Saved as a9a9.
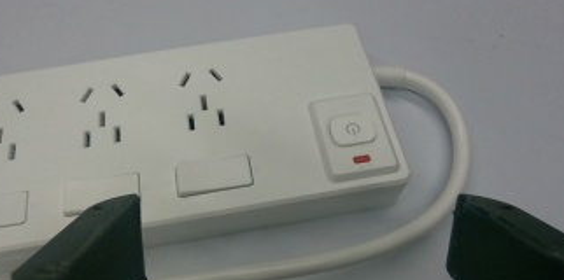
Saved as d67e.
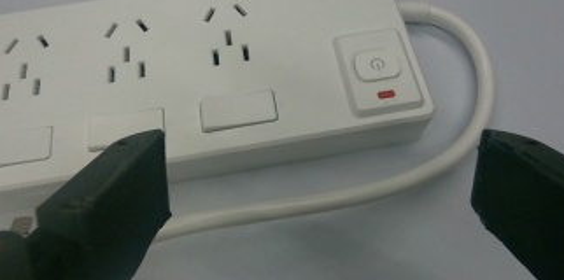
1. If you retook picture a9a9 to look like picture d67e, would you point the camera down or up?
down
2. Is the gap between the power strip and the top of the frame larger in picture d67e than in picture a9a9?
no
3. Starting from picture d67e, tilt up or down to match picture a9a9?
up
